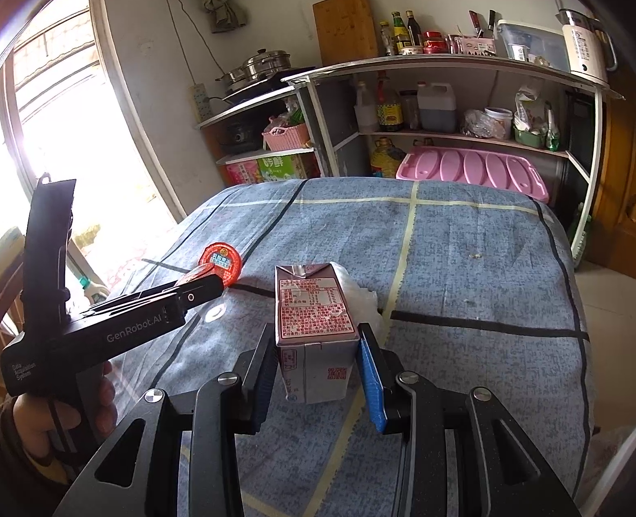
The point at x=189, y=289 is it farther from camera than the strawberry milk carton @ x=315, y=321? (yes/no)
Yes.
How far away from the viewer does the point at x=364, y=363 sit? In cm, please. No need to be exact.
9 cm or so.
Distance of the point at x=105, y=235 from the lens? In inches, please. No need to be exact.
I'd estimate 74 in.
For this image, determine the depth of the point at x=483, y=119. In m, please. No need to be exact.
The depth is 0.72 m.
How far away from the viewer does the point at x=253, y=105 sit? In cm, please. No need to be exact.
It's roughly 89 cm from the lens.
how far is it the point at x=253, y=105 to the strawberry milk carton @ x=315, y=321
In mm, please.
About 1062 mm apart.
